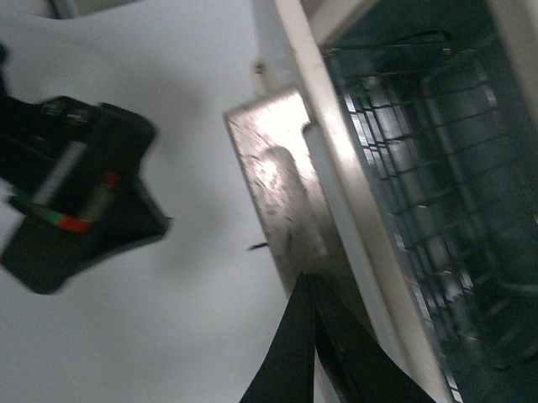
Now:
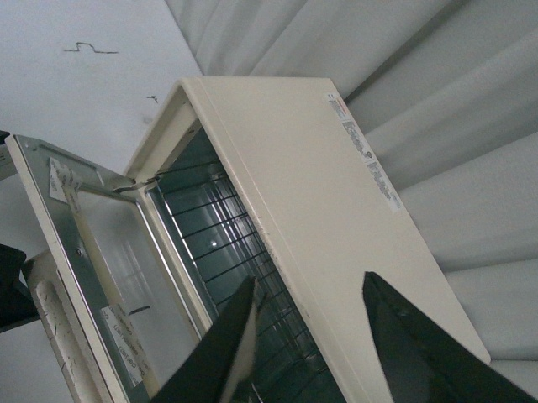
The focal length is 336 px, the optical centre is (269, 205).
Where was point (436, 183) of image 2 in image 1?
out of view
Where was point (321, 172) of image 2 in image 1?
out of view
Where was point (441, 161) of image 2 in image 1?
out of view
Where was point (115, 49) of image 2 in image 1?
out of view
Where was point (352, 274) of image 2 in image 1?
out of view
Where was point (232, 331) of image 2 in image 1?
on the gripper
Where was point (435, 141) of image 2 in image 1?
out of view
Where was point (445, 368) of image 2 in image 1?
on the gripper
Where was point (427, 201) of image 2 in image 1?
out of view
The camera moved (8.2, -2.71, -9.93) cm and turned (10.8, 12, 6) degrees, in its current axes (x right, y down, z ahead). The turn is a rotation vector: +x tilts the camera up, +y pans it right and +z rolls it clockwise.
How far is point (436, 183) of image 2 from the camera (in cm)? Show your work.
Match in image 1: out of view, so can't triangulate
Depth by eye ≈ 33.1 cm
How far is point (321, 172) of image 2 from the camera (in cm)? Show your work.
Match in image 1: out of view, so can't triangulate
Depth by eye ≈ 29.7 cm
